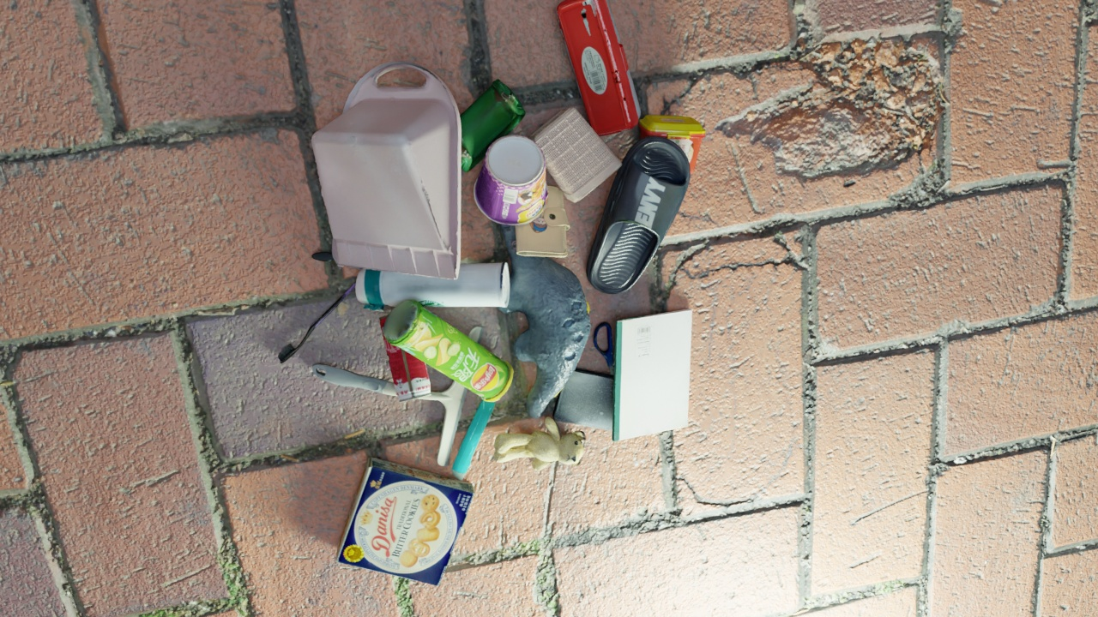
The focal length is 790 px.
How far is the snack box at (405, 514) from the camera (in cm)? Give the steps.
Edge pixels: (352, 508), (457, 536)
True size across the line of sight ~ 17.9 cm
Apparent size = sqrt((457 - 352)**2 + (536 - 508)**2) = 109 px
Depth = focal length * true size / apparent size = 790 * 17.9 / 109 = 129.7 cm
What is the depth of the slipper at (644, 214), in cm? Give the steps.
Edge pixels: (668, 139), (606, 293)
True size across the line of sight ~ 25.0 cm
Apparent size = sqrt((668 - 606)**2 + (293 - 139)**2) = 166 px
Depth = focal length * true size / apparent size = 790 * 25.0 / 166 = 119.0 cm
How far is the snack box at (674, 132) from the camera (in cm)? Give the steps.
Edge pixels: (639, 119), (697, 157)
True size across the line of sight ~ 10.4 cm
Apparent size = sqrt((697 - 639)**2 + (157 - 119)**2) = 69 px
Depth = focal length * true size / apparent size = 790 * 10.4 / 69 = 119.1 cm
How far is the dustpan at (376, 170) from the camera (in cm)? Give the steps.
Edge pixels: (390, 62), (390, 272)
True size across the line of sight ~ 29.4 cm
Apparent size = 272 - 62 = 210 px
Depth = focal length * true size / apparent size = 790 * 29.4 / 210 = 110.6 cm
